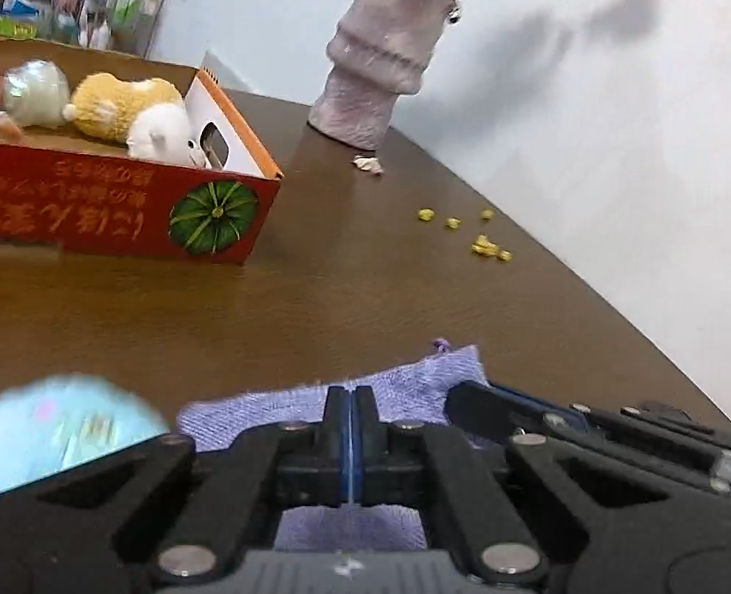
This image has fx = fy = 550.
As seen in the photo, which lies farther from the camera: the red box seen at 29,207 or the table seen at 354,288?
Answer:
Of the red box seen at 29,207 and the table seen at 354,288, the one sitting further away is the table.
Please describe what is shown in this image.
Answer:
A black gripper is positioned above a purple cloth on a dark brown table, with a red cardboard box holding plush toys, a pale textured object, and several small yellow pieces nearby.
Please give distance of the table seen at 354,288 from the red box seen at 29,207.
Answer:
The table seen at 354,288 and the red box seen at 29,207 sit about 24.4 cm from each other.
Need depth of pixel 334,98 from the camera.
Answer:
From the viewpoint of this photo, pixel 334,98 is 69.7 cm away.
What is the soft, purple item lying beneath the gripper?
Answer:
A piece of purple cloth
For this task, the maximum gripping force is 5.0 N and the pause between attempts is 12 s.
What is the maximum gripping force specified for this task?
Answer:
5.0 N
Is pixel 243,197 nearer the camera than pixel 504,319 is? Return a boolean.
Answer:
True
